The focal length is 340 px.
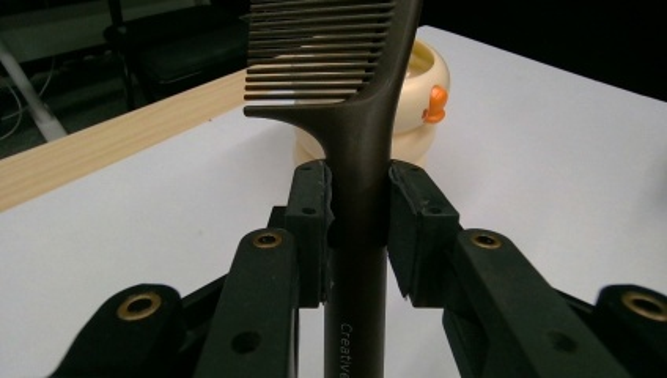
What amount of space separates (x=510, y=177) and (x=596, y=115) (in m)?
0.18

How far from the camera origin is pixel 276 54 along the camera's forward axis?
0.10 meters

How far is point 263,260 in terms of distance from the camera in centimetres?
6.6

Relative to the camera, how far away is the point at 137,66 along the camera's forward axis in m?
0.88

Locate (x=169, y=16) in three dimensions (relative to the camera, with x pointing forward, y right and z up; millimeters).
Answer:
(1068, -519, 544)

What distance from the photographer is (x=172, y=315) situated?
0.06 meters

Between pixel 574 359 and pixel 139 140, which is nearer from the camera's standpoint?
pixel 574 359

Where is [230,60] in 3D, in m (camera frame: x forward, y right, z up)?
(0.950, -0.288, 0.359)

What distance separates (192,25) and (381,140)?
3.736 ft

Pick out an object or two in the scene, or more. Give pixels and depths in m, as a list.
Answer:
- dark plastic comb (359, 140): 0.095 m

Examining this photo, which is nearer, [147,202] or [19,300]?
[19,300]

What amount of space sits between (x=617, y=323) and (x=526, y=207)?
0.23 m

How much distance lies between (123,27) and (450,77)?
2.526 ft

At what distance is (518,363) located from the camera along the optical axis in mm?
48

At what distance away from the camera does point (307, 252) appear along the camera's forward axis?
77mm

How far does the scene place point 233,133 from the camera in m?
0.31

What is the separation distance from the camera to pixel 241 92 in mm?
405

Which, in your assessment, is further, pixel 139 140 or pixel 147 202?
pixel 139 140
